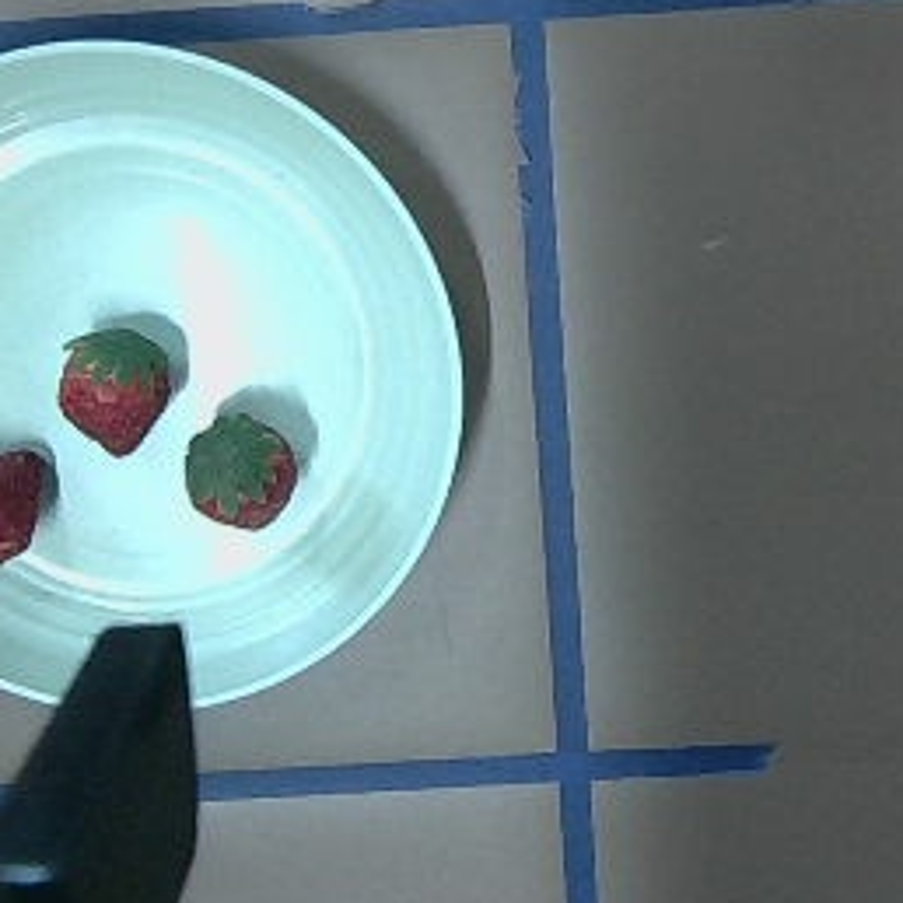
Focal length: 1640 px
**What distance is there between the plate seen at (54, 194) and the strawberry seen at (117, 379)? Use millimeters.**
My estimate is 63 millimeters.

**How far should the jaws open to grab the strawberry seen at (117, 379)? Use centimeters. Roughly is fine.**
Best guess: 3 centimeters.

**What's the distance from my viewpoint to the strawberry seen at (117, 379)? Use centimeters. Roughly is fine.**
Estimated at 46 centimeters.

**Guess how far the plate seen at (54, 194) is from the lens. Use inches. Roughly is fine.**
The depth is 19 inches.

